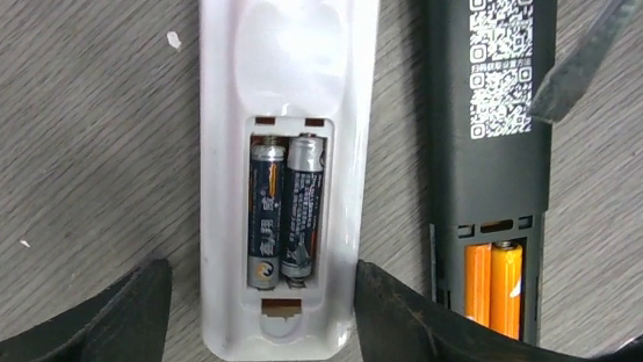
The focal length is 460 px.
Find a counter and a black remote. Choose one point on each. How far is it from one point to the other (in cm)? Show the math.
Counter: pixel (40, 110), depth ≈ 13.6 cm
Black remote: pixel (486, 168), depth ≈ 13.8 cm
Offset in the image plane ≈ 13.6 cm
Depth offset = 13.8 − 13.6 = 0.2 cm
Distance = √(offset in the image plane² + depth offset²) = √(13.6² + 0.2²) = 13.6 cm
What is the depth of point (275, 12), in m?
0.117
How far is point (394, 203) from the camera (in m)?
0.153
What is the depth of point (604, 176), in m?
0.157
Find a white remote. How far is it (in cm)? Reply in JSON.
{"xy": [289, 41], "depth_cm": 11.9}
